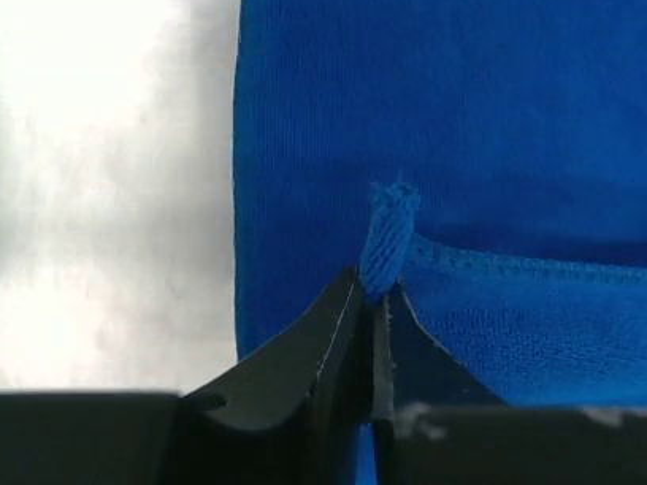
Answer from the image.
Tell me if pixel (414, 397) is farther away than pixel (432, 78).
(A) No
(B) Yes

(A) No

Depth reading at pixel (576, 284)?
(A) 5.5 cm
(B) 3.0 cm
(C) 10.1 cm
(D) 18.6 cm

(D) 18.6 cm

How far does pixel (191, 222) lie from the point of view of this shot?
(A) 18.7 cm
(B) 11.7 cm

(A) 18.7 cm

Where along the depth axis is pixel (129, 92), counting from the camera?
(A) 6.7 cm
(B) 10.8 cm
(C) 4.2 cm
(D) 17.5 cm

(D) 17.5 cm

